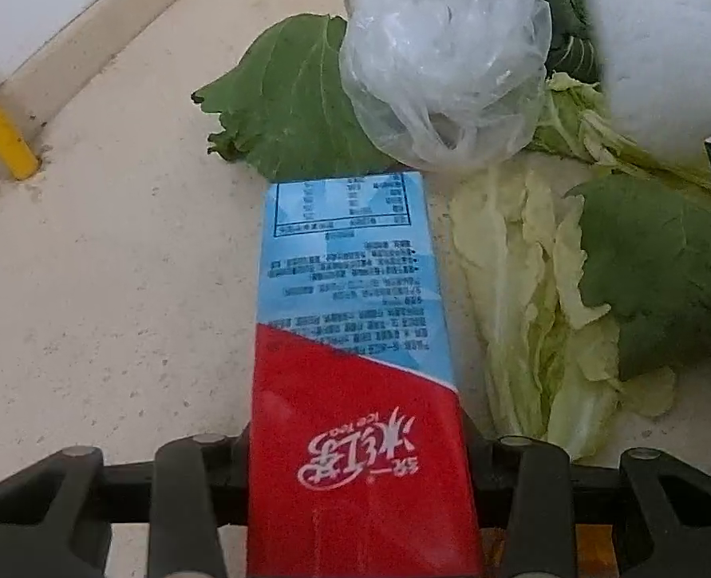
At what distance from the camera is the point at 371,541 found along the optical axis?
0.290 feet

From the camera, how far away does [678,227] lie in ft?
0.526

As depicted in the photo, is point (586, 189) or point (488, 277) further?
point (488, 277)

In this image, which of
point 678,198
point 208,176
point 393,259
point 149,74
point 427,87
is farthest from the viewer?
point 149,74

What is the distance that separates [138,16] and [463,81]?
1.088ft

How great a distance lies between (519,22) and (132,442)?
0.207 m

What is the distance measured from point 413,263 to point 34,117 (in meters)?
0.332

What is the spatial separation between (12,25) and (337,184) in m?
0.322

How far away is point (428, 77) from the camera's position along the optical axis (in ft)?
0.640

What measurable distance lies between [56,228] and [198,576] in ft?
0.887

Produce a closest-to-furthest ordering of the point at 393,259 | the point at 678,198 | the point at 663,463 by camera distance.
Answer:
the point at 663,463 → the point at 393,259 → the point at 678,198

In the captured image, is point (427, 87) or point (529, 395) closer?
point (529, 395)

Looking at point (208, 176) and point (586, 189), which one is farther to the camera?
point (208, 176)

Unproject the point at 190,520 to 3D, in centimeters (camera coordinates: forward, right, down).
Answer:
(7.5, -2.3, 3.2)

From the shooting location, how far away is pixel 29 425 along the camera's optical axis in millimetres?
213

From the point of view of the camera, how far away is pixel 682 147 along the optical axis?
0.639 ft

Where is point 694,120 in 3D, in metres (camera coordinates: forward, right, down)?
(0.186, 0.124, -0.061)

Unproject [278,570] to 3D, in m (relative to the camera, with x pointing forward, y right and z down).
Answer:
(0.085, -0.012, 0.044)

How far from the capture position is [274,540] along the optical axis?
0.292ft

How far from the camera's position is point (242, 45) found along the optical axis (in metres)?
0.359

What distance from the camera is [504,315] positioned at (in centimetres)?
19.3

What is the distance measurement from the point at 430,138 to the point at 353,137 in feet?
0.176

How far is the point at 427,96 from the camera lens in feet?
0.644
